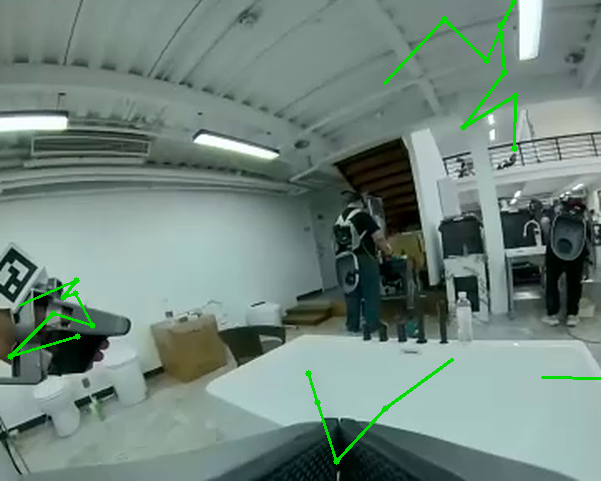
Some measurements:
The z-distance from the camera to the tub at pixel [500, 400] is 0.58m.
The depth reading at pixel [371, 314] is 2.71m.
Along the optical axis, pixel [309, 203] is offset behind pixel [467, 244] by 2.55m.
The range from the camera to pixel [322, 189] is 5.25m.
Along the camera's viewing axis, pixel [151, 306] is 2.79m out.
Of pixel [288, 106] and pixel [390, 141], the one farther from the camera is pixel [390, 141].
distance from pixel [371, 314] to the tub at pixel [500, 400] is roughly 2.15m
